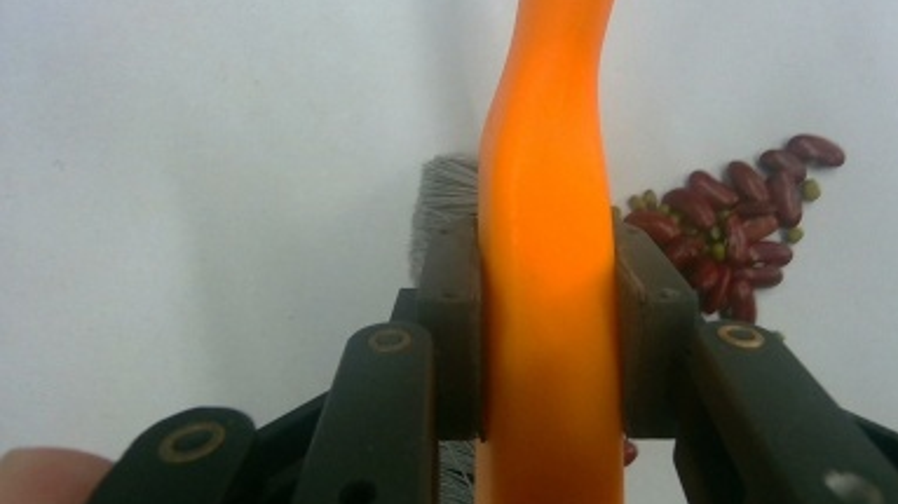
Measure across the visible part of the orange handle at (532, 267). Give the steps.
Physical span ≈ 2.2 cm
Opposite edges: (484, 267), (613, 267)
Span in pixels = 613 − 484 = 129 px
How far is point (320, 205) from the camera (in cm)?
14.9
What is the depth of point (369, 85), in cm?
15.5
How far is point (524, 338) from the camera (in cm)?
8.2
